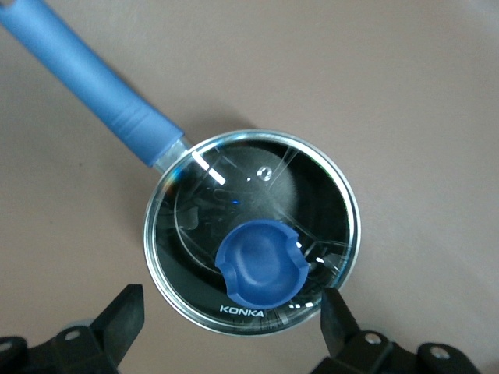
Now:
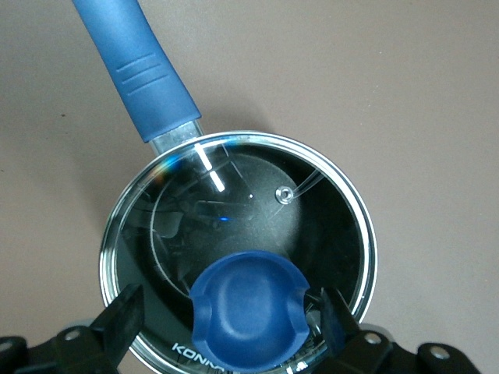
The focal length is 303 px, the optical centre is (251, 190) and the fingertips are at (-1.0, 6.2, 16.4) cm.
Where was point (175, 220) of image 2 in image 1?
[193, 213]
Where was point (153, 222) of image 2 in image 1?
[177, 222]
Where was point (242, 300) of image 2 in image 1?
[255, 258]
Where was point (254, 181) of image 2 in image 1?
[246, 167]
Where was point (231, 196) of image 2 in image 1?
[231, 185]
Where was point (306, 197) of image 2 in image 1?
[294, 165]
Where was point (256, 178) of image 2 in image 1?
[247, 163]
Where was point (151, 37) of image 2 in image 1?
[128, 91]
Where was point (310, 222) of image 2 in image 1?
[304, 184]
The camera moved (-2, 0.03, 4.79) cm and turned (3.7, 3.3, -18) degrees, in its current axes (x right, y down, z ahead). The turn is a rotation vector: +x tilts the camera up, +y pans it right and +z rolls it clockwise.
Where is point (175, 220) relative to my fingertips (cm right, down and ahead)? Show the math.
Match in image 1: (193, 213)
Lens distortion: small
With the camera's turn undone = (193, 213) rotated by (-3.7, -3.3, 18) degrees = (167, 211)
Disparity in y = 211 - 220 = -9 px, too small to triangulate
Depth ~ 20.7 cm
Right of the camera = (x - centre x) * depth / focal length = (175 - 251) * 20.7 / 303 = -5.2 cm
Down from the camera = (y - centre y) * depth / focal length = (220 - 190) * 20.7 / 303 = 2.0 cm
Offset = (right, down, depth) - fingertips = (-5.2, 2.0, 20.7) - (-1.0, 6.2, 16.4) = (-4.2, -4.2, 4.3) cm
Between the fingers? no
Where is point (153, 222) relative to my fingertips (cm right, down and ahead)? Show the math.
Match in image 1: (177, 222)
Lens distortion: small
With the camera's turn undone = (177, 222) rotated by (-3.7, -3.3, 18) degrees = (148, 214)
Disparity in y = 214 - 222 = -8 px, too small to triangulate
Depth ~ 19.3 cm
Right of the camera = (x - centre x) * depth / focal length = (153 - 251) * 19.3 / 303 = -6.2 cm
Down from the camera = (y - centre y) * depth / focal length = (222 - 190) * 19.3 / 303 = 2.0 cm
Offset = (right, down, depth) - fingertips = (-6.2, 2.0, 19.3) - (-1.0, 6.2, 16.4) = (-5.2, -4.2, 2.9) cm
Between the fingers? no
